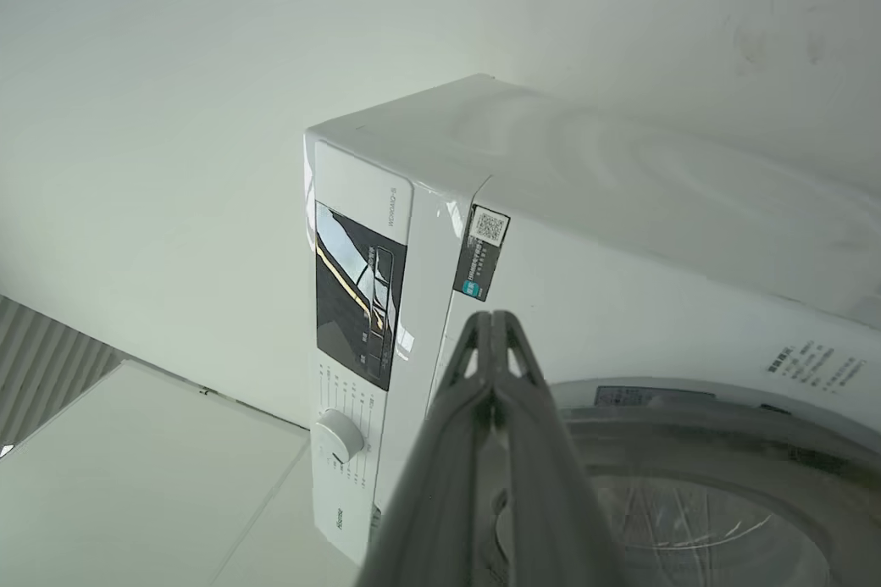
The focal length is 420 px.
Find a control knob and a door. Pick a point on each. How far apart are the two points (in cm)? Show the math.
Control knob: pixel (339, 436), depth ≈ 42.9 cm
Door: pixel (710, 526), depth ≈ 43.1 cm
Gap in the image plane ≈ 39.8 cm
Depth gap = 43.1 - 42.9 = 0.2 cm
Straight-line distance = sqrt(gap in the image plane^2 + depth gap^2) = sqrt(39.8^2 + 0.2^2) = 39.8 cm
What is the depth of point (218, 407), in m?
1.733
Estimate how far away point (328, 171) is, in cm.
30.4
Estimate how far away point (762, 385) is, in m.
0.274
